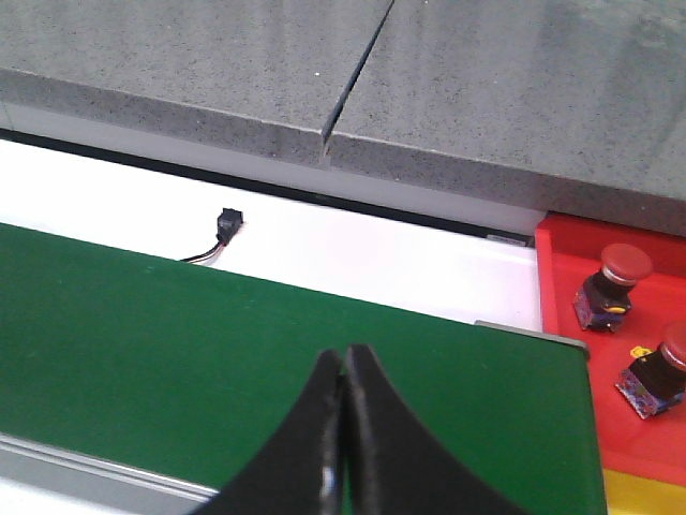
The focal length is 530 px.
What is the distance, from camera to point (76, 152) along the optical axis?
1.960 feet

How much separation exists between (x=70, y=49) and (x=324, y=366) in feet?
1.944

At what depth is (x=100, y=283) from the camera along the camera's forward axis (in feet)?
1.215

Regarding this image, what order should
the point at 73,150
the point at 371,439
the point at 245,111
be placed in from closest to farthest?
the point at 371,439 < the point at 245,111 < the point at 73,150

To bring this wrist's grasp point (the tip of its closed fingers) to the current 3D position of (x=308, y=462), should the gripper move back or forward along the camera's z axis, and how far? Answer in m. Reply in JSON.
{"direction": "back", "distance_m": 0.045}

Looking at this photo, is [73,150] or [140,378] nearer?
[140,378]

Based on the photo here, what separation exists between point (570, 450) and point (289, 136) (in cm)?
34.4

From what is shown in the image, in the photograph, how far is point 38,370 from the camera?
320mm

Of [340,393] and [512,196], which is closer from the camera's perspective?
[340,393]

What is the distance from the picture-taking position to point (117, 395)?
313mm

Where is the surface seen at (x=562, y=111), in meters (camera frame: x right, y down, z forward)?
(0.231, -0.139, 0.552)

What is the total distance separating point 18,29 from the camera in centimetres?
59.5

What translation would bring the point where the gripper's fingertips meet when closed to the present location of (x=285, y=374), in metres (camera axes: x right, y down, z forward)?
(-0.037, 0.049, 0.214)

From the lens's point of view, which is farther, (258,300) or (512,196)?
(512,196)

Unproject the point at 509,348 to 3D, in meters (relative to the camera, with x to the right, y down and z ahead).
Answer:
(0.115, 0.069, 0.357)

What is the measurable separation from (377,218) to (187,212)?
7.71 inches

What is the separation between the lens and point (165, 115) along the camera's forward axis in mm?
521

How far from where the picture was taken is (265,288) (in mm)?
377

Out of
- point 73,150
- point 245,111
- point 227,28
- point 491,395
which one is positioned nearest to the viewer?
point 491,395

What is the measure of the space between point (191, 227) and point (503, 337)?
313 mm

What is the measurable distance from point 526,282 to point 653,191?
5.15 inches

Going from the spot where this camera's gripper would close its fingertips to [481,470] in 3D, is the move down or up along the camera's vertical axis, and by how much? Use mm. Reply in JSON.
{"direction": "down", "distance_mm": 94}

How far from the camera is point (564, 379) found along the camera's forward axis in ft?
1.128

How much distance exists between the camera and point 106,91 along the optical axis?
20.41 inches

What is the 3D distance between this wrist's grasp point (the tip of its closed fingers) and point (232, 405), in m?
0.217

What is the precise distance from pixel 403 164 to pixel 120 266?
26.1 centimetres

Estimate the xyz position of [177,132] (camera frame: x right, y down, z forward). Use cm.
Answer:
(-16.3, -11.3, 53.3)
